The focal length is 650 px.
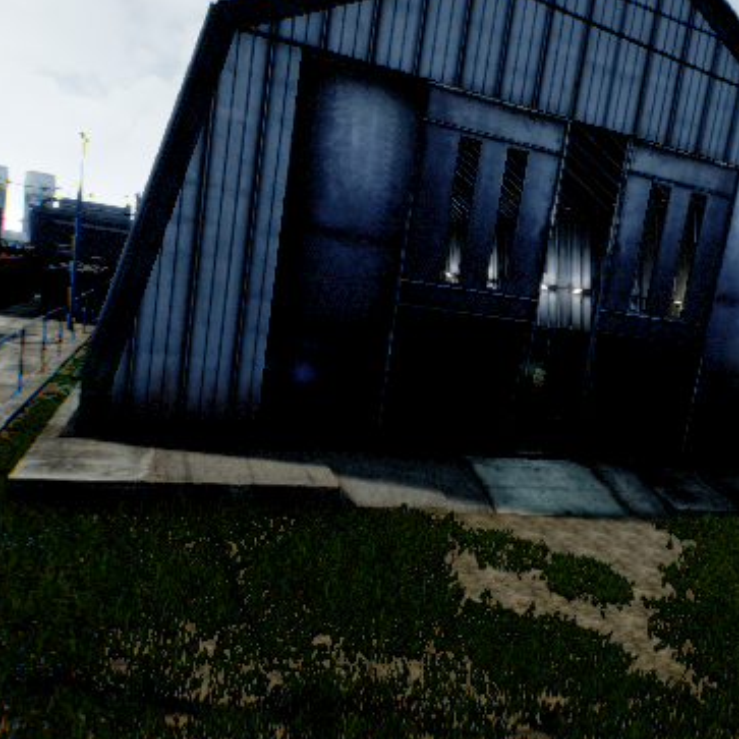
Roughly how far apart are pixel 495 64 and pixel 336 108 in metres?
4.79

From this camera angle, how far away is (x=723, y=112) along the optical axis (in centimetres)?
2065

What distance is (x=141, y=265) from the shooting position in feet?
55.9

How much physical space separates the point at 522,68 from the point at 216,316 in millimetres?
11249

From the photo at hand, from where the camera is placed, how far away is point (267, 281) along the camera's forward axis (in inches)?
705

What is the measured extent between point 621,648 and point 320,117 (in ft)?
48.5

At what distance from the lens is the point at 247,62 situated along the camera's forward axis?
16.8 metres

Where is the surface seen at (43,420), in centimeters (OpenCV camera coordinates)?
(-942, 147, 2016)

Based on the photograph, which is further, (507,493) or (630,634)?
(507,493)

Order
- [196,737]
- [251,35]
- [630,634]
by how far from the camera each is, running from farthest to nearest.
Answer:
1. [251,35]
2. [630,634]
3. [196,737]

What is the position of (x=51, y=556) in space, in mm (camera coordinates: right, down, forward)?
(-5305, 3157, 11632)

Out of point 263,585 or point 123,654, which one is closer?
point 123,654

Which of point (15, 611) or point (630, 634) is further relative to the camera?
point (630, 634)

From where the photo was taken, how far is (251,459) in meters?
17.1

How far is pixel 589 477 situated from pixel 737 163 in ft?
39.3

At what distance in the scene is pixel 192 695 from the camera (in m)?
8.93

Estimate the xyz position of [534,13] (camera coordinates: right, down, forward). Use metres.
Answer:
(4.81, -10.30, 18.41)

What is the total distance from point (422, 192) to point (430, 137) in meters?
1.51

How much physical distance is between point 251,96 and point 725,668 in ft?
53.5

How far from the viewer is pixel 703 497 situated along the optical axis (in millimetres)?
19973

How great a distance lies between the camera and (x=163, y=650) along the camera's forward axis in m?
9.84

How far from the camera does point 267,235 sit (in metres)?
17.7

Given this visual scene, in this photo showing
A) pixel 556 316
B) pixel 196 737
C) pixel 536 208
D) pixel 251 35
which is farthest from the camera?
pixel 556 316
